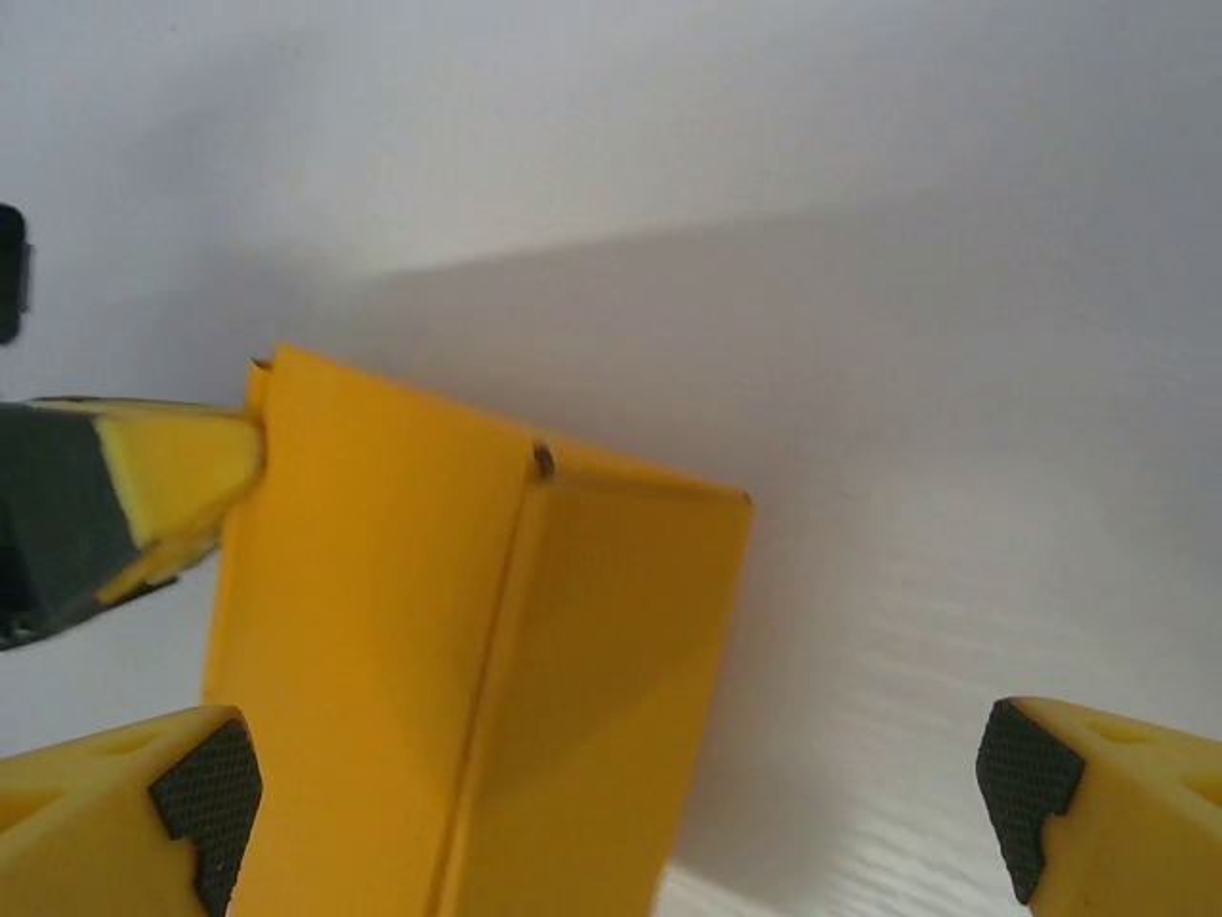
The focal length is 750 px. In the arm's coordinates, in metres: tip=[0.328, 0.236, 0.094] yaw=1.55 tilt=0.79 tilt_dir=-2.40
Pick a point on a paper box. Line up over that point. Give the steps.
Paper box: at (440, 650)
Where the gripper would land: (826, 654)
Error right in the picture ≈ -0.043 m
Error up in the picture ≈ 0.006 m
Picture right, in the arm's axes = (cos(yaw), sin(yaw)) = (cos(1.55), sin(1.55)) = (0.021, 1.000)
Picture up, in the arm's axes = (-sin(yaw), cos(yaw)) = (-1.000, 0.021)
Move = error right × picture right + error up × picture up = -0.043 × (0.021, 1.000) + 0.006 × (-1.000, 0.021) = (-0.007, -0.043) m
New position = tip + move = (0.328, 0.236) + (-0.007, -0.043) = (0.321, 0.193) m
Distance to move = √((-0.007)² + (-0.043)²) = 0.044 m
Lined up to begin with (within 0.02 m)? 0.044 ≥ 0.02, so no
